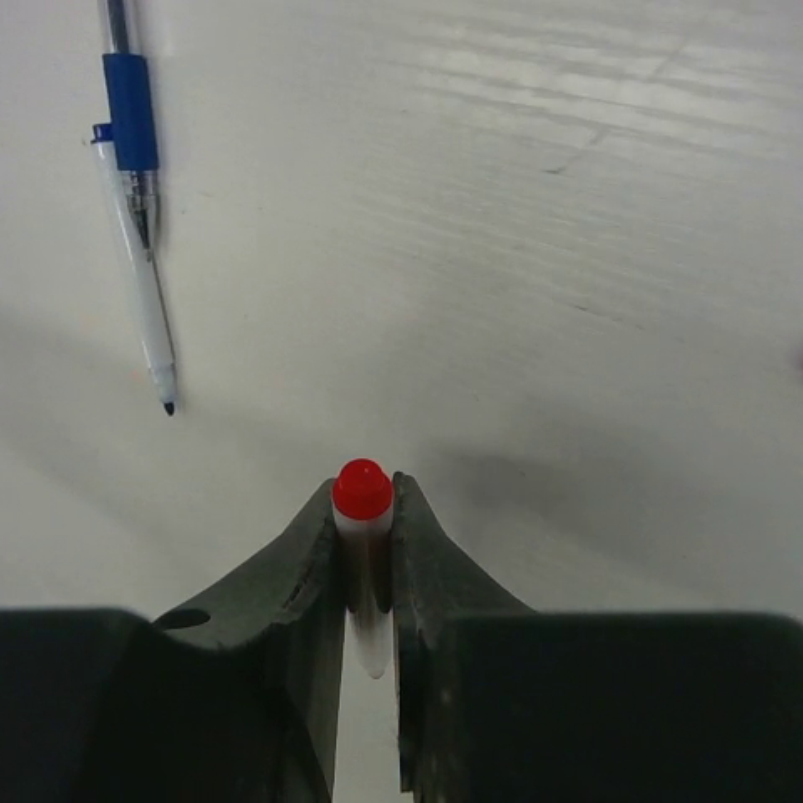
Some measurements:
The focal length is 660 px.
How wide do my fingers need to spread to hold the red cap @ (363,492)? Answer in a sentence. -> The width across the red cap @ (363,492) works out to 1.0 cm.
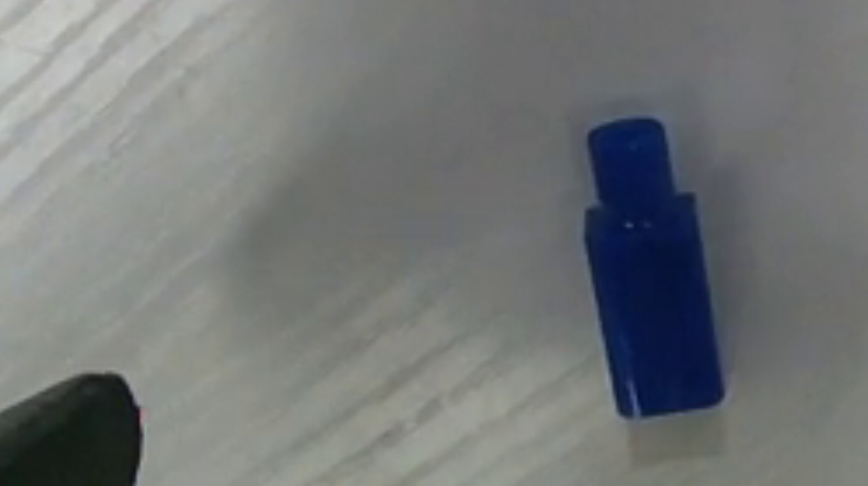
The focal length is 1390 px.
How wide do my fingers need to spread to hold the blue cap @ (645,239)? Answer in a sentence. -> The width across the blue cap @ (645,239) works out to 1.2 cm.
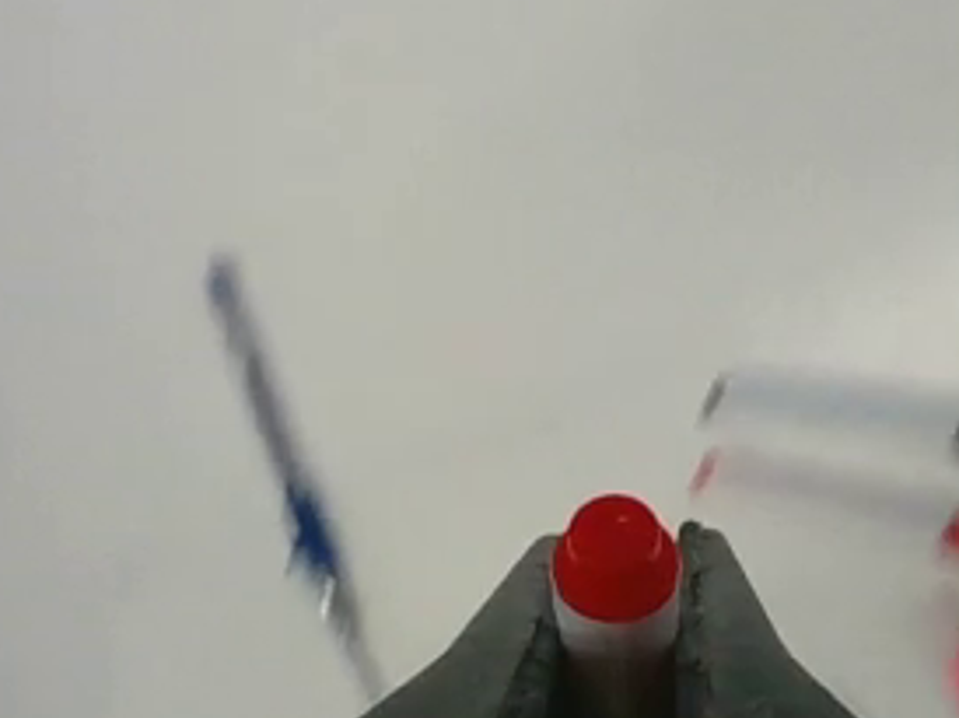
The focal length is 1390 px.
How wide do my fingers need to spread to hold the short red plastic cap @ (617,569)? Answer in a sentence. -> The width across the short red plastic cap @ (617,569) works out to 1.1 cm.
